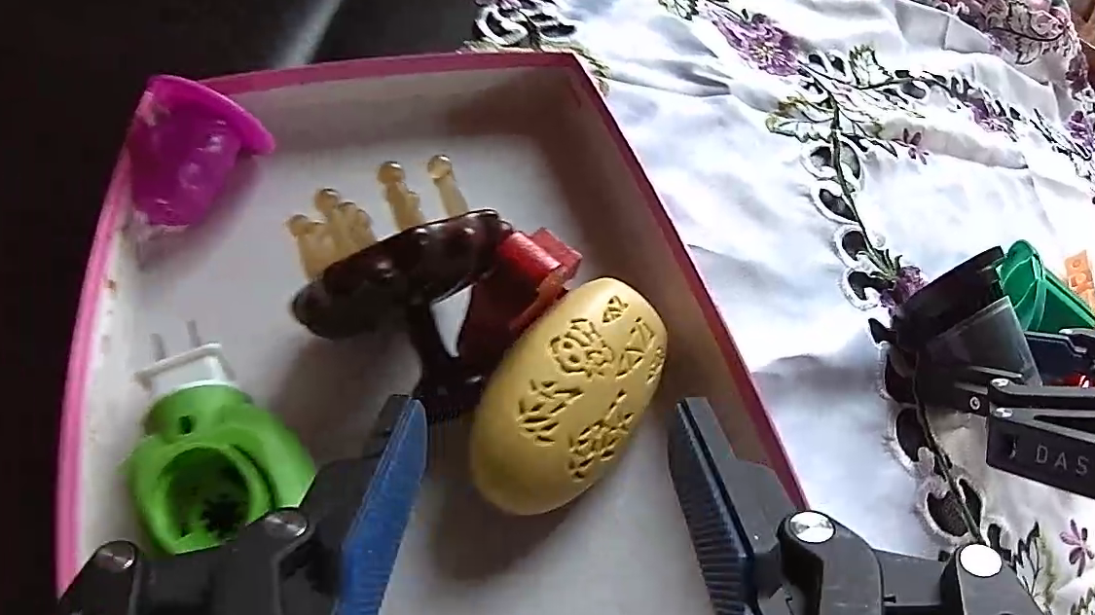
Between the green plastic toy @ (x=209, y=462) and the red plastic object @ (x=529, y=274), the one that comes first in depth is the green plastic toy.
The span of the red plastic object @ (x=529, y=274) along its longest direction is 4.3 cm.
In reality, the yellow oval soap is 4.0 cm wide.
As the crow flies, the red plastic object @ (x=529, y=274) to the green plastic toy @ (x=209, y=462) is 9.3 cm.
